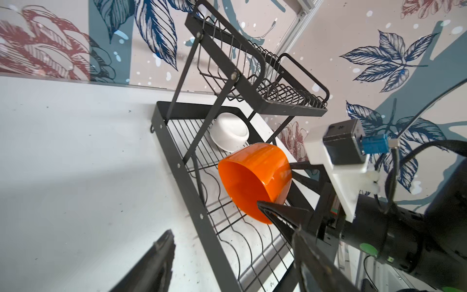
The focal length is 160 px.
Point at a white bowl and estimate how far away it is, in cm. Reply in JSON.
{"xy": [229, 132], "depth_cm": 42.8}
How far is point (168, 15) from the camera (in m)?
0.42
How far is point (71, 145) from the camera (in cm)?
28.5
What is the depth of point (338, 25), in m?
0.59
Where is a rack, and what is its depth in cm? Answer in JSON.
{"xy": [248, 250], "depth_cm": 33.1}
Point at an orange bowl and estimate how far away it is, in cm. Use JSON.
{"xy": [255, 172], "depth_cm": 21.4}
